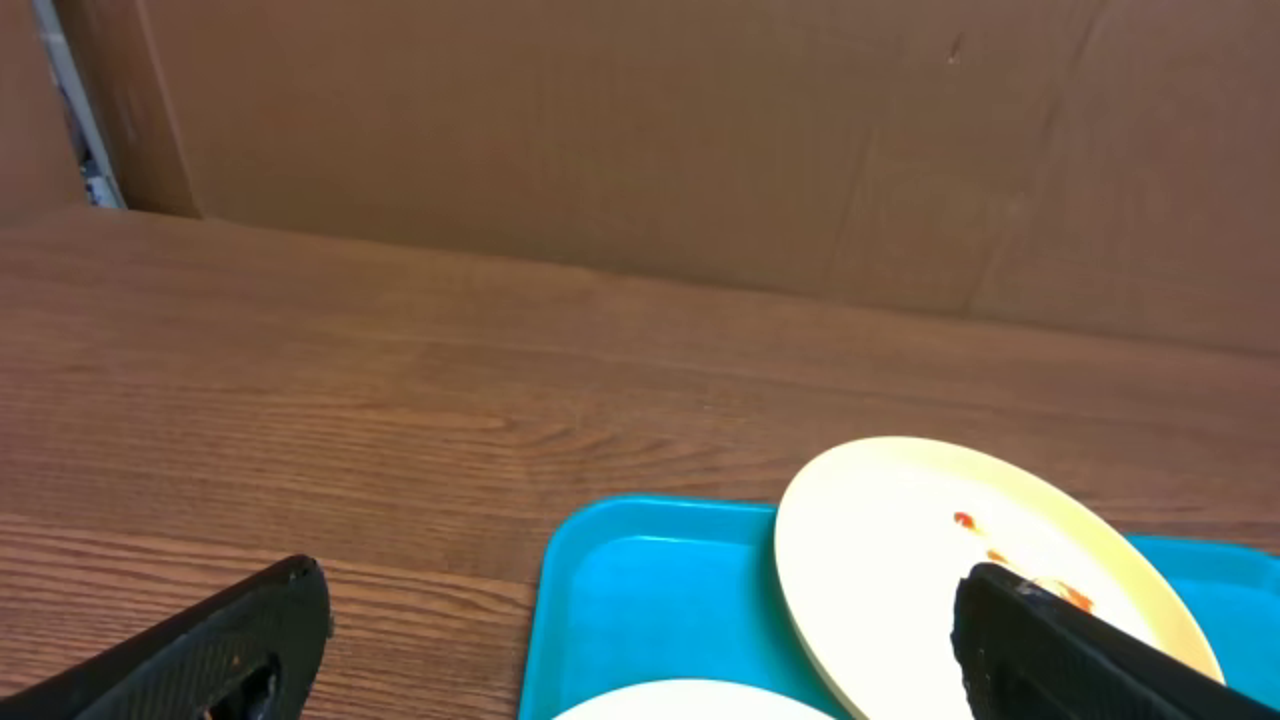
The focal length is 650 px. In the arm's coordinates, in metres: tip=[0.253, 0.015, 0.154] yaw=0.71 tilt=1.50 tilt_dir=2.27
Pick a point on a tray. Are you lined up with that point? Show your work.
Tray: at (661, 597)
Going straight down, the gripper lands: below the picture
Gap right in the picture ~ 0.031 m
Gap up in the picture ~ 0.137 m
Picture right, in the arm's axes = (cos(yaw), sin(yaw)) = (cos(0.71), sin(0.71)) = (0.758, 0.652)
Picture up, in the arm's axes = (-sin(yaw), cos(yaw)) = (-0.652, 0.758)
Move = gap right * picture right + gap up * picture up = 0.031 * (0.758, 0.652) + 0.137 * (-0.652, 0.758) = (-0.066, 0.124) m
Target = tip + move = (0.253, 0.015) + (-0.066, 0.124) = (0.187, 0.139) m
Length of the move = sqrt((-0.066)**2 + 0.124**2) = 0.140 m
Lined up (within 0.02 m)? 0.140 >= 0.02, so no
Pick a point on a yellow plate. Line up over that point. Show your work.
Yellow plate: at (905, 509)
Going straight down, the gripper lands: below the picture
Gap right in the picture ~ 0.158 m
Gap up in the picture ~ 0.189 m
Picture right, in the arm's axes = (cos(yaw), sin(yaw)) = (cos(0.71), sin(0.71)) = (0.758, 0.652)
Picture up, in the arm's axes = (-sin(yaw), cos(yaw)) = (-0.652, 0.758)
Move = gap right * picture right + gap up * picture up = 0.158 * (0.758, 0.652) + 0.189 * (-0.652, 0.758) = (-0.003, 0.246) m
Target = tip + move = (0.253, 0.015) + (-0.003, 0.246) = (0.250, 0.261) m
Length of the move = sqrt((-0.003)**2 + 0.246**2) = 0.246 m
Lined up before moving (within 0.02 m)? 0.246 >= 0.02, so no
